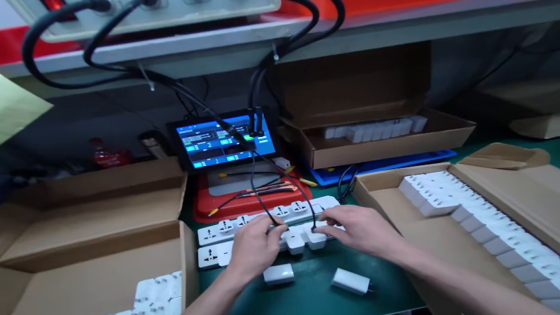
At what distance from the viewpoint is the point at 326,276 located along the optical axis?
1.345 ft

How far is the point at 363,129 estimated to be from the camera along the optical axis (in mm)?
745

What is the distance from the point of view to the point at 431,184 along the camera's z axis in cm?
54.6

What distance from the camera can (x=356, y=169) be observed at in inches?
25.09

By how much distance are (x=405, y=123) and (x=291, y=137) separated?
1.235ft

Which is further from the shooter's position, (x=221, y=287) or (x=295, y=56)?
(x=295, y=56)

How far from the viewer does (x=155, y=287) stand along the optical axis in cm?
36.2

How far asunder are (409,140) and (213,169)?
58.0 centimetres

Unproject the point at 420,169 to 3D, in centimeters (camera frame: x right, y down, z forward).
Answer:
(36.0, 4.5, 56.9)

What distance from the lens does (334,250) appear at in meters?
0.448

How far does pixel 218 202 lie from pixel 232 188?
66 millimetres

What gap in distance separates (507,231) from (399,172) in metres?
0.250

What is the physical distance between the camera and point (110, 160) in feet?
2.115

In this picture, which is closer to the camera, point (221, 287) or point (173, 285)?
point (221, 287)

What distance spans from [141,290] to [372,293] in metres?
0.451

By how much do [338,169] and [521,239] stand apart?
16.45 inches

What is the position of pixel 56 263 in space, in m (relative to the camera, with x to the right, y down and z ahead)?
(-0.550, 0.343, 0.454)

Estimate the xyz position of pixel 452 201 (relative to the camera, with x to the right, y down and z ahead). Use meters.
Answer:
(0.395, 0.135, 0.497)

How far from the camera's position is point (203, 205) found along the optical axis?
1.865 feet

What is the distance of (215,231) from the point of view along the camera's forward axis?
48.7cm
